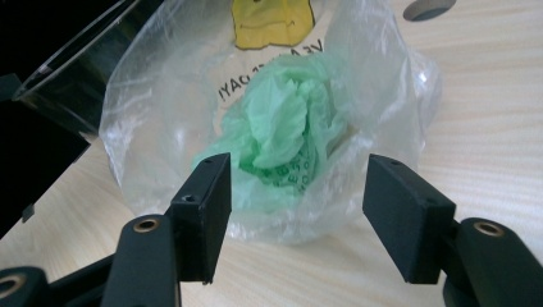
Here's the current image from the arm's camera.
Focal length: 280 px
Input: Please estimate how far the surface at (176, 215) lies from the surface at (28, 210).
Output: ~24 inches
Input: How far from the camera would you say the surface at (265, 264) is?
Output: ~8 inches
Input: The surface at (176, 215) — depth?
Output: ~3 inches
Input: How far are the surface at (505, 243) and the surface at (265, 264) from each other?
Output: ~7 inches
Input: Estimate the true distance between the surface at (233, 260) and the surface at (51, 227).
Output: ~14 inches
